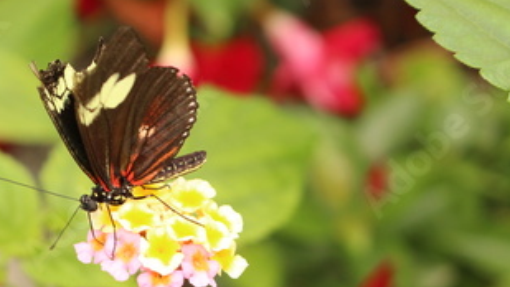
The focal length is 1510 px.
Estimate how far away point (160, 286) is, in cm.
28.6
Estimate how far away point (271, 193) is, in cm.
35.3
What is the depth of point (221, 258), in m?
0.289
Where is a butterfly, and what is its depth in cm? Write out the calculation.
Pixel: (121, 119)
Opposite edges: (93, 58), (157, 182)
Apparent size = √((157 - 93)² + (182 - 58)²) = 140 px
Real size ≈ 2.8 cm
Depth = focal length · real size / apparent size = 1510 · 2.8 / 140 = 30.2 cm
